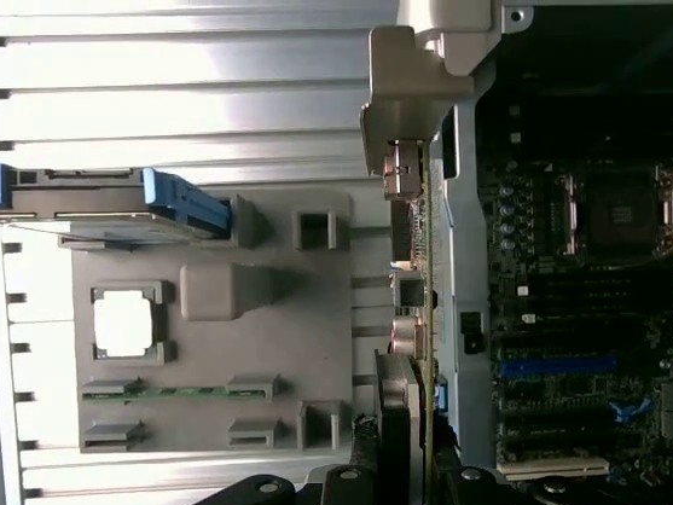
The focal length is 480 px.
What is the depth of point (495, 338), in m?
0.374
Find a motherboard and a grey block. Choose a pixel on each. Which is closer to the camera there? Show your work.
Motherboard: pixel (624, 205), depth ≈ 37.2 cm
Grey block: pixel (218, 290), depth ≈ 23.9 cm
Comparison: 23.9 < 37.2
Closer to the camera: grey block
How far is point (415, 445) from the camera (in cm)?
13.1
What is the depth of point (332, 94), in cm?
38.0
